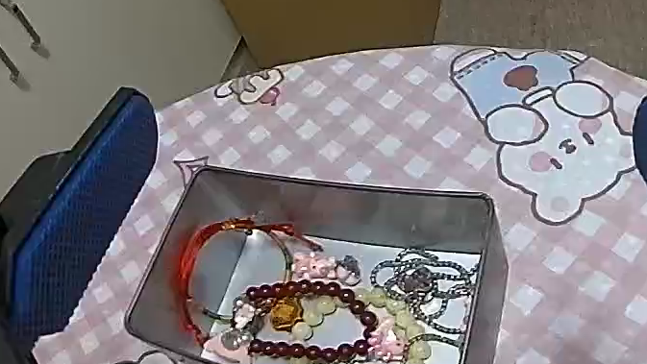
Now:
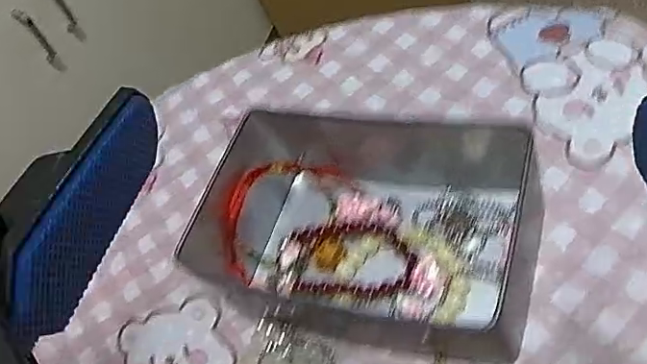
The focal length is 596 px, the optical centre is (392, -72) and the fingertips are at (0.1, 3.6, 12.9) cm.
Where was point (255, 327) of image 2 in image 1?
out of view
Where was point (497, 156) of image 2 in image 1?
[457, 217]
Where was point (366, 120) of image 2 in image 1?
[318, 181]
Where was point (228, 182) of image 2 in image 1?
[179, 239]
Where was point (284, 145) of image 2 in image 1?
[235, 202]
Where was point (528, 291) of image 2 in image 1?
[490, 357]
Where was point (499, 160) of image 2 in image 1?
[460, 222]
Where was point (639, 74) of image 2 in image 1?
[610, 124]
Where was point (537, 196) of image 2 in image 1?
[500, 258]
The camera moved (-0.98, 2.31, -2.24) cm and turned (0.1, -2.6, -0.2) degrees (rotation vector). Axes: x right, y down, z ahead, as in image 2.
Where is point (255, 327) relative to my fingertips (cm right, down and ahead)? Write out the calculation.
Match in image 1: out of view, so can't triangulate
Depth by eye ≈ 24.1 cm
Right of the camera ≈ -6.8 cm
Down from the camera ≈ 19.8 cm
Offset = (right, down, depth) - fingertips = (-6.8, 19.8, 24.1) - (0.1, 3.6, 12.9) = (-6.9, 16.2, 11.2) cm
Between the fingers? no
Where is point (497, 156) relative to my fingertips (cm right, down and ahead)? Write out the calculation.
Match in image 1: (457, 217)
Lens distortion: too large to triangulate
Depth by eye ≈ 25.4 cm
Right of the camera ≈ 4.8 cm
Down from the camera ≈ 10.4 cm
Offset = (right, down, depth) - fingertips = (4.8, 10.4, 25.4) - (0.1, 3.6, 12.9) = (4.7, 6.8, 12.5) cm
Between the fingers? no
